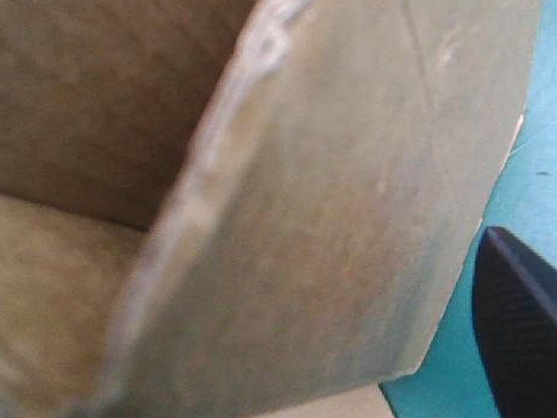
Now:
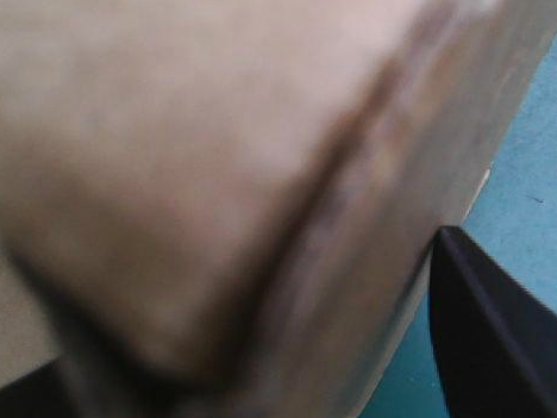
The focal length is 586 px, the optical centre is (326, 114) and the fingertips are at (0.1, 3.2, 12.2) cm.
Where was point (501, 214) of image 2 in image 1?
[555, 47]
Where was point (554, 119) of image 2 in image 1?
out of view
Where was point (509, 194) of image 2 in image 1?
out of view
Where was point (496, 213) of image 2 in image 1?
[551, 47]
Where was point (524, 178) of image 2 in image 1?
out of view
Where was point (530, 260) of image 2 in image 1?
out of view
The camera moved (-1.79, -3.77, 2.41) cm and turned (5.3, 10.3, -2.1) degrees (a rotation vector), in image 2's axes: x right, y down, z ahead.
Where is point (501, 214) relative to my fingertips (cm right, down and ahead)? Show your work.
Same point in image 1: (555, 47)
Lens distortion: small
Corrected for the turn = (555, 47) rotated by (-5.3, -10.3, 2.1) degrees = (441, 110)
Disparity in y = 110 - 214 = -104 px
Pixels from centre = 110 - 114 = -4 px
Depth = (focal length * move down - pixels from centre * move ahead) / disparity = (586 * (-3.77) - (-4) * 2.41) / (-104) = (-2209.22 - (-9.64)) / (-104) = -2199.58 / (-104) = 21.1 cm
Right of the camera = (x - centre x) * depth / focal length = (501 - 326) * 21.1 / 586 = 6.3 cm
Down from the camera = (y - centre y) * depth / focal length = (214 - 114) * 21.1 / 586 = 3.6 cm
From the fingertips = (right, down, depth) - fingertips = (6.3, 3.6, 21.1) - (0.1, 3.2, 12.2) = (6.2, 0.4, 8.9) cm
Between the fingers? no
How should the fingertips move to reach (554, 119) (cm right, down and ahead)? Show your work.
Same point in image 1: out of view, so can't triangulate
Estimated depth ≈ 22.4 cm
Right of the camera = (x - centre x) * depth / focal length = (554 - 326) * 22.4 / 586 = 8.7 cm
Down from the camera = (y - centre y) * depth / focal length = (119 - 114) * 22.4 / 586 = 0.2 cm
From the fingertips = (right, down, depth) - fingertips = (8.7, 0.2, 22.4) - (0.1, 3.2, 12.2) = (8.6, -3.0, 10.2) cm
Between the fingers? no
